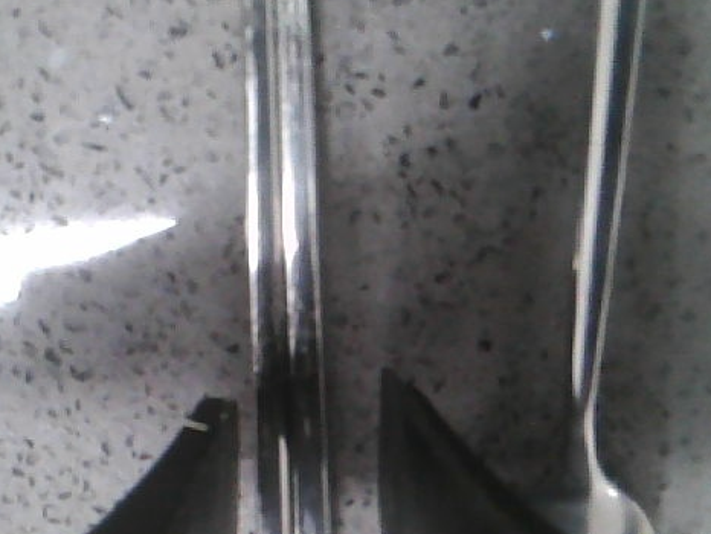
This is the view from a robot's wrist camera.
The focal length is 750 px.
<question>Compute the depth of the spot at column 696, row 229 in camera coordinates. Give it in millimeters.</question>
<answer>It's about 129 mm away.</answer>
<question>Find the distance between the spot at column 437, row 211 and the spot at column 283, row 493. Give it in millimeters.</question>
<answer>About 57 mm.</answer>
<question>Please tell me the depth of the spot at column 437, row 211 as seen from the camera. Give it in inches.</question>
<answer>Looks like 4.9 in.</answer>
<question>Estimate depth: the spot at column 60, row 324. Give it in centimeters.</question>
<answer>It's about 12.4 cm away.</answer>
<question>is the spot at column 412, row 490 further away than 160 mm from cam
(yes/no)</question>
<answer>No.</answer>
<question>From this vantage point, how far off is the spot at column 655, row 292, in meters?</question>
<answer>The depth is 0.132 m.</answer>
